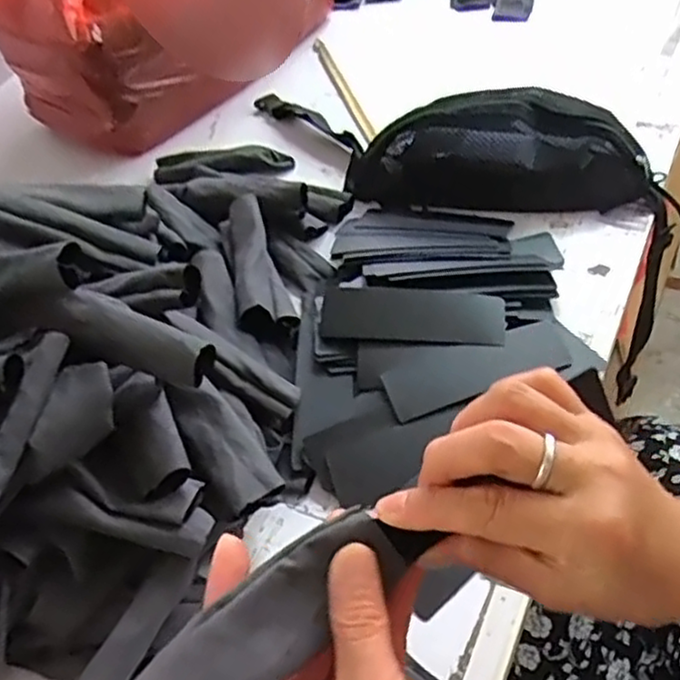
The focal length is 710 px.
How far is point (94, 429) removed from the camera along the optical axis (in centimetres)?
45.4

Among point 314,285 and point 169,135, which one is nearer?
point 314,285

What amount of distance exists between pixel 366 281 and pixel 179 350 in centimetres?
20.2

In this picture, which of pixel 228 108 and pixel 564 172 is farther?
pixel 228 108

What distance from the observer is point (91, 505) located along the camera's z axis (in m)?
0.473

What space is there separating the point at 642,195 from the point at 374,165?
0.276m

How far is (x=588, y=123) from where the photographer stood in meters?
0.653

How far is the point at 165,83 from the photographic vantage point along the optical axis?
0.818 meters

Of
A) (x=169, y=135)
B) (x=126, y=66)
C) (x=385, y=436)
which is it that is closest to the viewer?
(x=385, y=436)

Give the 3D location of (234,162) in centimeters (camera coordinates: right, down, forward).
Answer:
(-10.3, -18.2, 78.0)

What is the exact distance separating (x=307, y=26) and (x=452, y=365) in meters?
0.608

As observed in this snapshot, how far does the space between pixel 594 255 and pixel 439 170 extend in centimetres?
18.5

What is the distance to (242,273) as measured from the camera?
63.1 cm

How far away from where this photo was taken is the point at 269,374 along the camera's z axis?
55.6cm

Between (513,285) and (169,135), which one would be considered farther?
(169,135)

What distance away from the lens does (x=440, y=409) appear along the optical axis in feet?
1.769

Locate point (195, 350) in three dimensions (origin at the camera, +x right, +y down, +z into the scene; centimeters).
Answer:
(-8.3, 0.7, 45.3)

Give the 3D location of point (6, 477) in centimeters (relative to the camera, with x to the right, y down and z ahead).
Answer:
(-18.0, 7.8, 43.1)

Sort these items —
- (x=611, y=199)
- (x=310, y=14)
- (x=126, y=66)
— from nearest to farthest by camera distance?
1. (x=611, y=199)
2. (x=126, y=66)
3. (x=310, y=14)

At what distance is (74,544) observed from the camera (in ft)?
1.574

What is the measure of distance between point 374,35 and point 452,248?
21.05 inches

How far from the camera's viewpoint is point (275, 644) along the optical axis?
0.879ft

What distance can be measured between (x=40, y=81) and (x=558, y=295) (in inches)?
24.24
